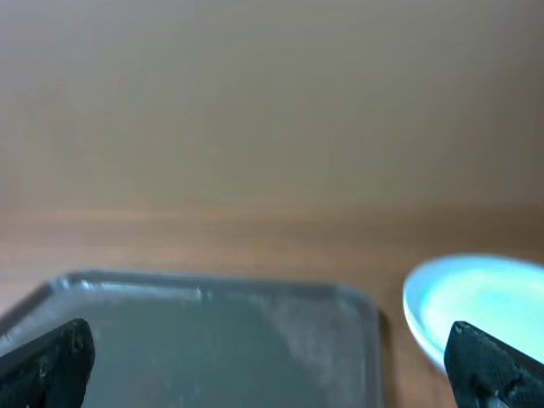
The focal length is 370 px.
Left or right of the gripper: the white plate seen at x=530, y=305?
right

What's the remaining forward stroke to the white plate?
approximately 0.217 meters

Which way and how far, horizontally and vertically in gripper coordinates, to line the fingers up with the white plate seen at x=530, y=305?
right by 0.258 meters / down by 0.172 meters

